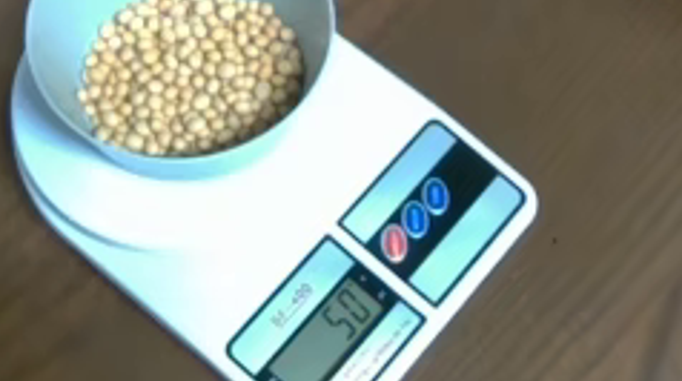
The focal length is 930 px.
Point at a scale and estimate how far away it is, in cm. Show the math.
Position in the image: (305, 262)
Opposite edges: (140, 306), (360, 49)
Size in the image = √((360 - 140)² + (306 - 49)²) = 338 px
Actual size ≈ 15.5 cm
Distance = focal length × actual size / size in the image = 930 × 15.5 / 338 = 42.6 cm
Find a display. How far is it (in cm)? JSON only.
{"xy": [305, 362], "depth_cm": 38.6}
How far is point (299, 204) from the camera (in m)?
0.403
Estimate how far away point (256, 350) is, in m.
0.386
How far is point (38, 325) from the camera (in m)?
0.412
